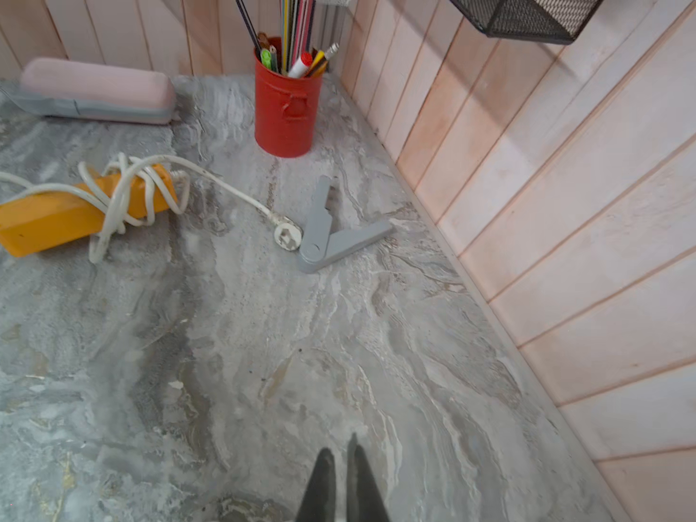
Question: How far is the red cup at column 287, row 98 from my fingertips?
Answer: 43.5 cm

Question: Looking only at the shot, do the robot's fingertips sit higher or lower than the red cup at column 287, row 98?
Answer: lower

